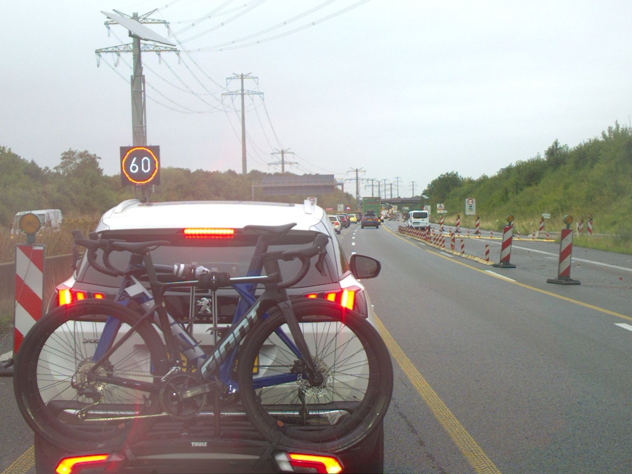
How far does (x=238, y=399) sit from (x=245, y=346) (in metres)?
0.34

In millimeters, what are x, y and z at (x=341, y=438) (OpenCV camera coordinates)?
(112, 894, 6048)

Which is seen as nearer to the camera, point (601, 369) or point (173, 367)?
point (173, 367)

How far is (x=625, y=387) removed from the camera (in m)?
12.0

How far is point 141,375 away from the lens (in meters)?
6.42

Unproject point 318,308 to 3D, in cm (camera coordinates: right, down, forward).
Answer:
(1, 34, 647)

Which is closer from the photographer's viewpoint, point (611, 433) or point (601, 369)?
point (611, 433)

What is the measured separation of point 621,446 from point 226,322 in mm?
3640

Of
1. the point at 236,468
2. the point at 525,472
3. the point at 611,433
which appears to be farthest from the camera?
the point at 611,433

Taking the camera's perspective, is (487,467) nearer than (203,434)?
No

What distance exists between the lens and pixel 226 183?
5.83 m

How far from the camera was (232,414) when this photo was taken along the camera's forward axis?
6.13m

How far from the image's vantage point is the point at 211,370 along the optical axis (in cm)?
603

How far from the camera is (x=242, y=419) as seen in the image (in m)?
6.19

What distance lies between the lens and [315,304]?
6470 millimetres

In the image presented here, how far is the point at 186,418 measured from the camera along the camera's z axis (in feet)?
19.2

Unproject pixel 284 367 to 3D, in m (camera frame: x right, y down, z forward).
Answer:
(-0.15, 0.61, 6.39)

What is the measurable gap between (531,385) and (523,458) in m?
3.83

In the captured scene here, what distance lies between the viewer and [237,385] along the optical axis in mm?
5902

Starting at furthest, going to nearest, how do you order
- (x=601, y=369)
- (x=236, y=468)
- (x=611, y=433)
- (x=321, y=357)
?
1. (x=601, y=369)
2. (x=611, y=433)
3. (x=321, y=357)
4. (x=236, y=468)

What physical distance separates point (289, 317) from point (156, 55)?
33805 millimetres

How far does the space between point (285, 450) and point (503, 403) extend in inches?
209

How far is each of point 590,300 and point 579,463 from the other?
51.9 feet
